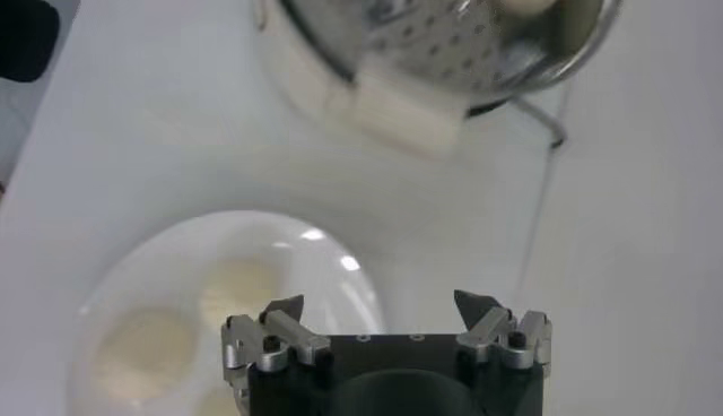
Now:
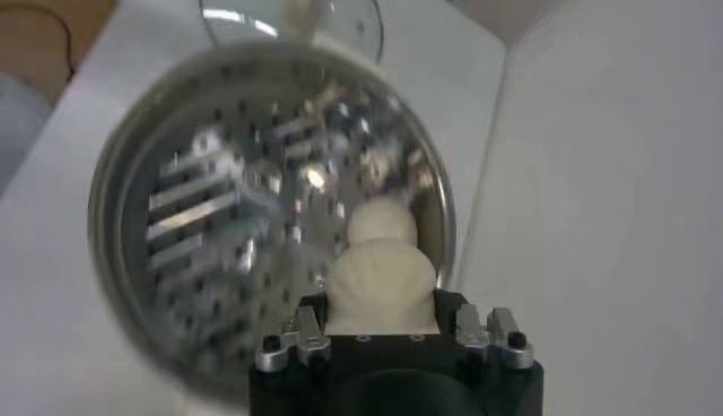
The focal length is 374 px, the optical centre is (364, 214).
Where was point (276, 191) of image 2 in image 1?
out of view
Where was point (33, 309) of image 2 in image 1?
[151, 73]
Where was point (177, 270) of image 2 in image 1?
out of view
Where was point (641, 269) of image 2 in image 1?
out of view
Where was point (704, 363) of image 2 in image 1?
out of view
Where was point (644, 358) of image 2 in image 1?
out of view
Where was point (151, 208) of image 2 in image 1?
out of view
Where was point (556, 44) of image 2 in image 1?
out of view
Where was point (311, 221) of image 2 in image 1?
out of view
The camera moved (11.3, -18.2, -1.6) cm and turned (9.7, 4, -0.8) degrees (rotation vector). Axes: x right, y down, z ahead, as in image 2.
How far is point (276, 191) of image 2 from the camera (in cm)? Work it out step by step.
Same point in image 1: out of view, so can't triangulate
Depth by eye ≈ 36.5 cm
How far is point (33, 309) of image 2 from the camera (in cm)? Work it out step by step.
Same point in image 1: (151, 73)
Lens distortion: small
Corrected for the turn = (151, 73) rotated by (-9.7, -4, 0.8) degrees = (128, 134)
Disparity in y = 134 - 309 = -175 px
Pixels from centre = 134 - 214 = -80 px
Depth = (focal length · move down - pixels from centre · move ahead) / disparity = (374 · (-18.2) - (-80) · (-1.6)) / (-175) = (-6806.8 - 128) / (-175) = -6934.8 / (-175) = 39.6 cm
